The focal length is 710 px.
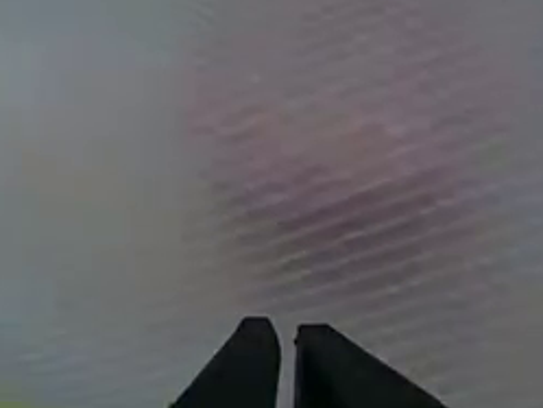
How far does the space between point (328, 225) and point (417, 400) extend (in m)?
0.100

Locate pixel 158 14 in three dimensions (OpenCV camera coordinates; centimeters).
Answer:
(-3.4, -5.6, 20.9)

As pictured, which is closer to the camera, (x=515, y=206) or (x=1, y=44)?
(x=515, y=206)

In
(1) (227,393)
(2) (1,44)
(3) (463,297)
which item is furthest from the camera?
(2) (1,44)

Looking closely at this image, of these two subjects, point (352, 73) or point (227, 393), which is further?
point (352, 73)

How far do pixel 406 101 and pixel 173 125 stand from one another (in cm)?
6.2

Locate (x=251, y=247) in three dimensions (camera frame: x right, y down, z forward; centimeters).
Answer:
(-0.5, 1.1, 17.4)

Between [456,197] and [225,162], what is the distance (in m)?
0.058

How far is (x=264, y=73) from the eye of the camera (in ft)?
0.639

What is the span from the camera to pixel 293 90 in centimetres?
19.1

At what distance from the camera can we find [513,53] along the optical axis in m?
0.185

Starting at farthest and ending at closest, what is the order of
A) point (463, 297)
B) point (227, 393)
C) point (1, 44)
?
point (1, 44)
point (463, 297)
point (227, 393)

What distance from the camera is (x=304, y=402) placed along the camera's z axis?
8.6 centimetres

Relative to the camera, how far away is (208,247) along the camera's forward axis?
17.6 centimetres

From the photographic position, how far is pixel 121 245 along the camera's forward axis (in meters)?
0.180

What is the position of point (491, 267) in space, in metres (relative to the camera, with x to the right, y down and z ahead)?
(0.049, 0.014, 0.164)

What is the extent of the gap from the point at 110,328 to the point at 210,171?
0.048m

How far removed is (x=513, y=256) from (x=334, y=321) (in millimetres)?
43

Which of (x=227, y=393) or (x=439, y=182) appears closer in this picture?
(x=227, y=393)

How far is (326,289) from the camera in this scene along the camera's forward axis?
16.7cm

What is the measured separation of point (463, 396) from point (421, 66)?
0.083m

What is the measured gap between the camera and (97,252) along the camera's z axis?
7.13 inches

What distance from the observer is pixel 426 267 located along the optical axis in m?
0.166
